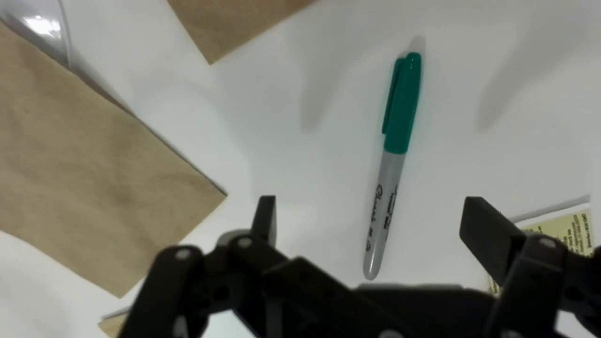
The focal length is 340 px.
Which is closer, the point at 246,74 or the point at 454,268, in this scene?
the point at 246,74

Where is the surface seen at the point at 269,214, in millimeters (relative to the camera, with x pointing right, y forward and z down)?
(-14, 138, 18)

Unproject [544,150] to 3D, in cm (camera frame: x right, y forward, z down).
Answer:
(13.3, 19.1, -1.1)

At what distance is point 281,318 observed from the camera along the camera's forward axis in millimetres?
99

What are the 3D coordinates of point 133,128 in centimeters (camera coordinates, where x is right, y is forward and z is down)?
(-8.7, 17.6, -2.1)

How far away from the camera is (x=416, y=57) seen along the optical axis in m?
0.166

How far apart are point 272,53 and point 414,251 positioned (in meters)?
0.144

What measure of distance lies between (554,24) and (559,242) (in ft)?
0.369

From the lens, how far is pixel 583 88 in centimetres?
17.8

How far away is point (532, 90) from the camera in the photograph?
0.178 meters

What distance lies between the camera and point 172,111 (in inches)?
6.93

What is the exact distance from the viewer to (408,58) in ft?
0.548

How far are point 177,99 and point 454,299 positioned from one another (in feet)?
0.491

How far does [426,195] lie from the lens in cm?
19.9

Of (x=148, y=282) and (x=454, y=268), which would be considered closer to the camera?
(x=148, y=282)

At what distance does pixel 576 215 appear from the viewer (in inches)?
8.12

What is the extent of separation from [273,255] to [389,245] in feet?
0.402

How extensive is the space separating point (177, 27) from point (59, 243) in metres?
0.142

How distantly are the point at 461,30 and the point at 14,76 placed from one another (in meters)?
0.211

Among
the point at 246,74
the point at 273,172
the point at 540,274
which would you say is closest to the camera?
the point at 540,274

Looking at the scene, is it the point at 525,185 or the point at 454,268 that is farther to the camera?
the point at 454,268

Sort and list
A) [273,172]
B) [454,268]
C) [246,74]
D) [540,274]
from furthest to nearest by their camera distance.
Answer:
1. [454,268]
2. [273,172]
3. [246,74]
4. [540,274]

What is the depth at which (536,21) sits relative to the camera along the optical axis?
165 mm
